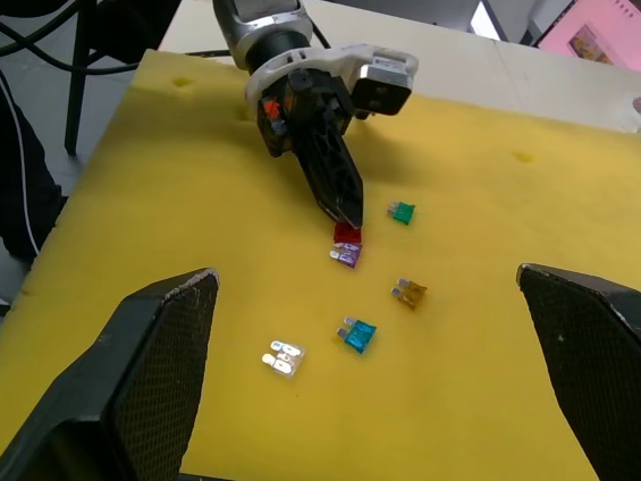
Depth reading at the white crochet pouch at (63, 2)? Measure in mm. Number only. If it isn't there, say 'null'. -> null
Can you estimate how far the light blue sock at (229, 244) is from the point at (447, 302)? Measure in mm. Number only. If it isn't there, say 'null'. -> null
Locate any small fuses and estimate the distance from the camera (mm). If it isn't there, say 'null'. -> (348, 253), 289 millimetres
